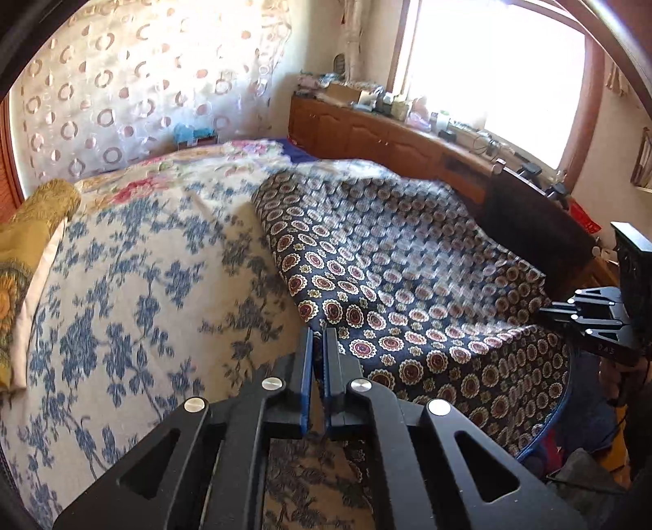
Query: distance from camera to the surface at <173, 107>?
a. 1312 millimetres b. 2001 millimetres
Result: a
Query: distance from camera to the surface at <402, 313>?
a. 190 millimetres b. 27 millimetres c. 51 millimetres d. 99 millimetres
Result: a
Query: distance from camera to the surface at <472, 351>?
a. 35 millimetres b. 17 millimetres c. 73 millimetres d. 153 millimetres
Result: d
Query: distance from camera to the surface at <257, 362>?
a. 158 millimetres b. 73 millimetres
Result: a
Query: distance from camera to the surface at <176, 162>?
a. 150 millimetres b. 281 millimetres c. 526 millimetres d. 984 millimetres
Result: d
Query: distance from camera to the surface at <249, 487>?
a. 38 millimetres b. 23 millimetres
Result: a
